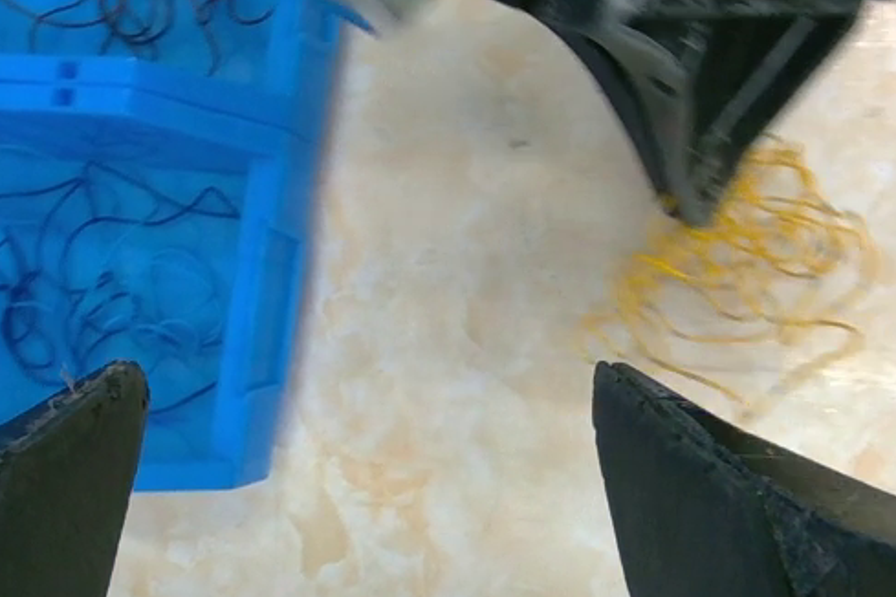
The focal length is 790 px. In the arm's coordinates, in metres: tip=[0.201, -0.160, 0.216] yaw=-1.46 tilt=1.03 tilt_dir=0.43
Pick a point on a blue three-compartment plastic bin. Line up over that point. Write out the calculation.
Blue three-compartment plastic bin: pixel (65, 59)
Going straight down, the gripper lands at: (590, 365)
Gap right in the picture ≈ -0.168 m
Gap up in the picture ≈ 0.118 m
Picture right, in the arm's axes = (cos(yaw), sin(yaw)) = (cos(-1.46), sin(-1.46)) = (0.111, -0.994)
Picture up, in the arm's axes = (-sin(yaw), cos(yaw)) = (0.994, 0.111)
Move = gap right · picture right + gap up · picture up = -0.168 · (0.111, -0.994) + 0.118 · (0.994, 0.111) = (0.099, 0.180) m
Target = tip + move = (0.201, -0.160) + (0.099, 0.180) = (0.300, 0.020) m
Distance to move = √(0.099² + 0.180²) = 0.205 m
Lined up already (within 0.02 m)? 0.205 ≥ 0.02, so no
